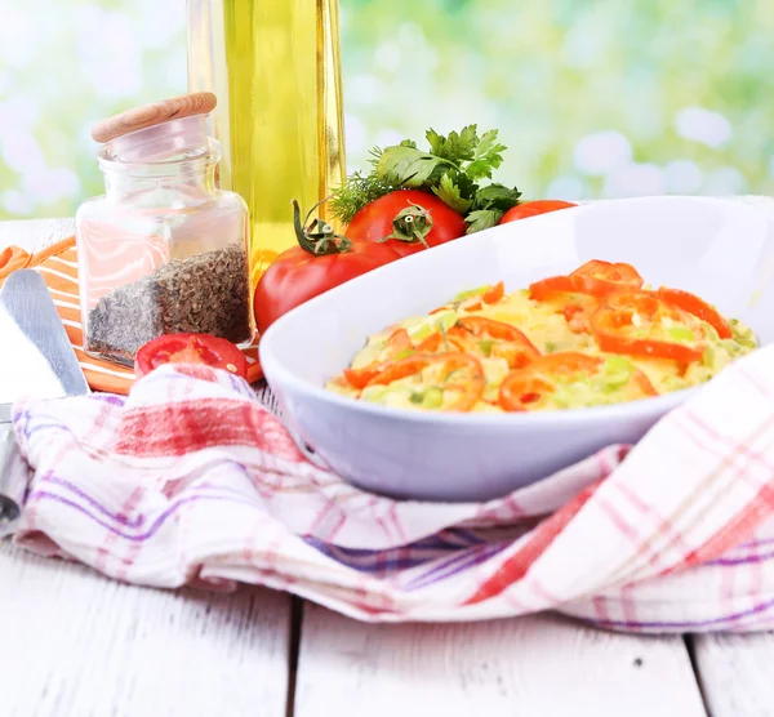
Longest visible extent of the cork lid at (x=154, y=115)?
~5.6 centimeters
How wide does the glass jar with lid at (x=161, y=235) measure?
~7.8 centimeters
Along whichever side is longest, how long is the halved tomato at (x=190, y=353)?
~4.7 centimeters
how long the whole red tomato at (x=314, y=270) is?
~6.7 centimeters
